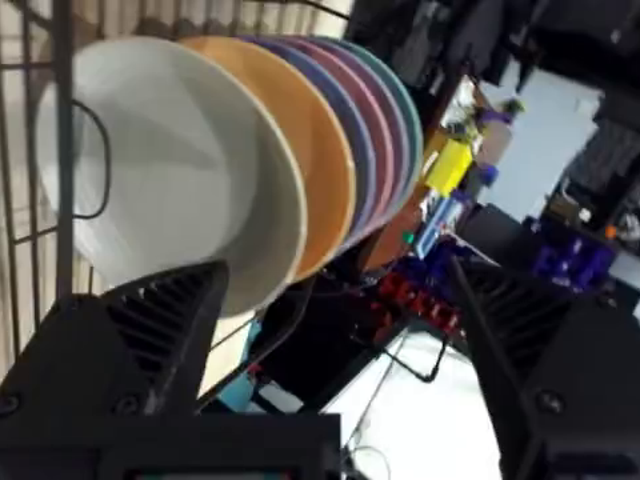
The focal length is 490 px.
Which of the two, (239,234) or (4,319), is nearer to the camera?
(239,234)

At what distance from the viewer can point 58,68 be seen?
187 mm

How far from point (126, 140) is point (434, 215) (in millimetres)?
1837

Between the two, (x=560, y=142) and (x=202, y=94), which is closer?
(x=202, y=94)

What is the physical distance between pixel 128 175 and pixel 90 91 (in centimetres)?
5.8

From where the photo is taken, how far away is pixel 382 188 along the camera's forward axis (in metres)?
0.34

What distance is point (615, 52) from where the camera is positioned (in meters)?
3.17

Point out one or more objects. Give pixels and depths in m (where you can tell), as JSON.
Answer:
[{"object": "orange plate", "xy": [295, 147]}, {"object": "white plate", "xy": [168, 174], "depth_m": 0.312}]

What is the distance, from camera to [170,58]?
0.26 metres

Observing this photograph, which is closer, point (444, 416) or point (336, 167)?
point (336, 167)

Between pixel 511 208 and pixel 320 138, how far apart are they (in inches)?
145.41

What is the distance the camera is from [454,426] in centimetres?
283.3

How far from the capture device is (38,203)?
328 mm

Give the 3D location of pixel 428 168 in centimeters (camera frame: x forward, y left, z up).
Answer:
(161.7, -36.4, 23.9)

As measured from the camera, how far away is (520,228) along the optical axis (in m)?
3.56

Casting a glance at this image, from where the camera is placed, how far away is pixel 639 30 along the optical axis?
3080 millimetres

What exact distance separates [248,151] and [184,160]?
0.156ft

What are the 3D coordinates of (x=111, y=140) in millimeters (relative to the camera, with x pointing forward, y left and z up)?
(305, 129, 62)
